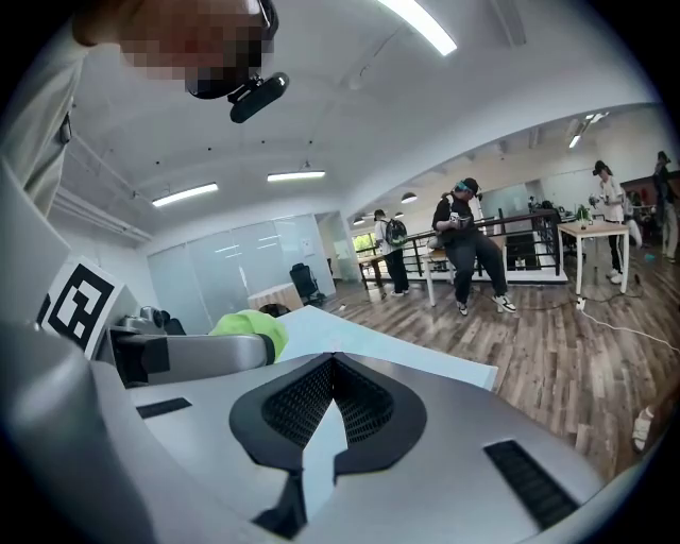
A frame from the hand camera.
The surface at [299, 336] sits 30.4 inches from the camera.
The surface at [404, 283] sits 111.4 inches from the camera.
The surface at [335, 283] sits 215.9 inches from the camera.
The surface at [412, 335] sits 62.0 inches from the camera.
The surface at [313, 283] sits 144.2 inches from the camera.
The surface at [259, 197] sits 134.3 inches from the camera.
